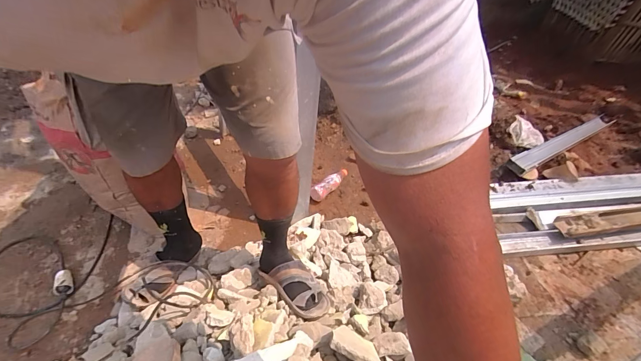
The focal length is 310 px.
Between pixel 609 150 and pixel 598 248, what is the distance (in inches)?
31.45

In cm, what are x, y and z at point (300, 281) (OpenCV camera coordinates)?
(-4.9, 25.4, 78.5)

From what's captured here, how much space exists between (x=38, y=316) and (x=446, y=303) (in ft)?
3.453

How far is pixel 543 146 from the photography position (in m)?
1.439

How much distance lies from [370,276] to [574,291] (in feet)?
2.077

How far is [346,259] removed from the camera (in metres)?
0.969

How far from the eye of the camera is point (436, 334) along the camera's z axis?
0.228m

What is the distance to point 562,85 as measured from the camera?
225.5 centimetres

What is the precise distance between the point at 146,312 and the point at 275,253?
0.355 meters

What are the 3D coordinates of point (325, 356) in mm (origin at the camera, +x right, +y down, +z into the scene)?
(10, 370, 655)

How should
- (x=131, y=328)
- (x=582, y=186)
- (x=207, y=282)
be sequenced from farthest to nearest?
(x=582, y=186) > (x=207, y=282) > (x=131, y=328)

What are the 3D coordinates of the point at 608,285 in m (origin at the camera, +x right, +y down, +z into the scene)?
(0.916, 0.333, 0.969)

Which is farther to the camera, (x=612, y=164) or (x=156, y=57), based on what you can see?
(x=612, y=164)

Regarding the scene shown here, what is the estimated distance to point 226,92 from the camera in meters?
0.545

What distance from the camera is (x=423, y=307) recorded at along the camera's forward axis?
23.6 centimetres

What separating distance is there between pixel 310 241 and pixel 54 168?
101.7cm

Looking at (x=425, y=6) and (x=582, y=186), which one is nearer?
(x=425, y=6)

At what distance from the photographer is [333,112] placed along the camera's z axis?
1532 mm

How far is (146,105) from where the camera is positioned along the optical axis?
1.988ft

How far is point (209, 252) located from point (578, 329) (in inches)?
43.22

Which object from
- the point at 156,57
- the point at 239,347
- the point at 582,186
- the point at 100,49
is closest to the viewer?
the point at 100,49

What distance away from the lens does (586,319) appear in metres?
0.870

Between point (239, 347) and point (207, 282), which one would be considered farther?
point (207, 282)
